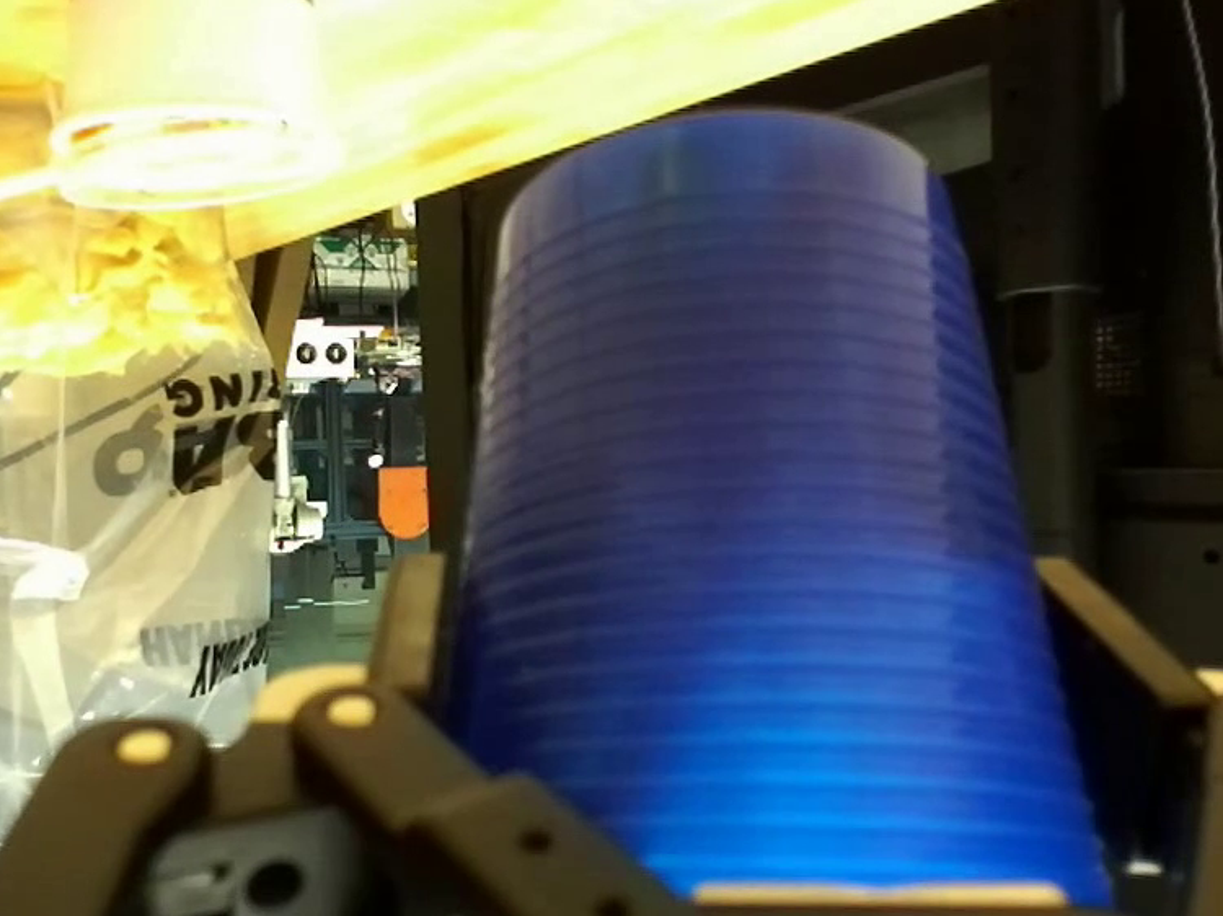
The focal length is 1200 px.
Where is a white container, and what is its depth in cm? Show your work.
Location: (193, 127)
Opposite edges: (67, 76), (319, 59)
Size in pixels = √((319 − 67)² + (76 − 59)²) = 253 px
Actual size ≈ 7.8 cm
Depth = focal length × actual size / size in pixels = 1200 × 7.8 / 253 = 37.0 cm
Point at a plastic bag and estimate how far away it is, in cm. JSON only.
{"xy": [5, 514], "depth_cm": 54.1}
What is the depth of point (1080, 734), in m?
0.143
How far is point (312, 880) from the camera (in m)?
0.115
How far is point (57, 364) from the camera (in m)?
0.549
